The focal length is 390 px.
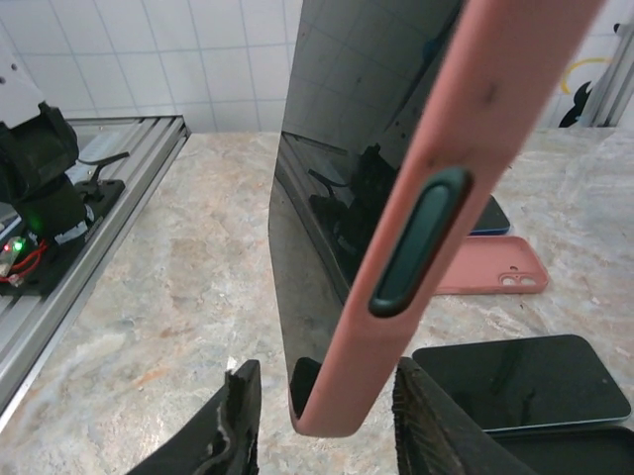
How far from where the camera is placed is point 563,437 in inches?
10.48

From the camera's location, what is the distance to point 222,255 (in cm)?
42.4

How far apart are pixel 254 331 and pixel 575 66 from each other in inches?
25.65

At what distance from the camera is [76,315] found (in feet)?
1.211

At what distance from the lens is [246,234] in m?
0.450

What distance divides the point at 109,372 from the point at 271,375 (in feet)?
0.453

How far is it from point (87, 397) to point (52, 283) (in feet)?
0.489

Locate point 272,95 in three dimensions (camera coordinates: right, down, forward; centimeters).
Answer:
(-8.2, -24.6, 66.6)

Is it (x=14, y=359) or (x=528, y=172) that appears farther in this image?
(x=528, y=172)

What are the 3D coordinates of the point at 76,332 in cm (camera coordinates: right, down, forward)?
(-22.6, 8.8, 35.5)

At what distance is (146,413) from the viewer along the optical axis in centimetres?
29.6

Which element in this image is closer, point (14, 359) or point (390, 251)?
point (390, 251)

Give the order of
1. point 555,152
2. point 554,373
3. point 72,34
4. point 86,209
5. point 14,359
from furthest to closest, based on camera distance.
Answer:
1. point 72,34
2. point 555,152
3. point 86,209
4. point 14,359
5. point 554,373

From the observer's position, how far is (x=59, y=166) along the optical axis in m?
0.393

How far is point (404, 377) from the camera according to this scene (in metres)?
0.082

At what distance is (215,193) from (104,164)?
0.161 m

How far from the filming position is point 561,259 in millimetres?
399
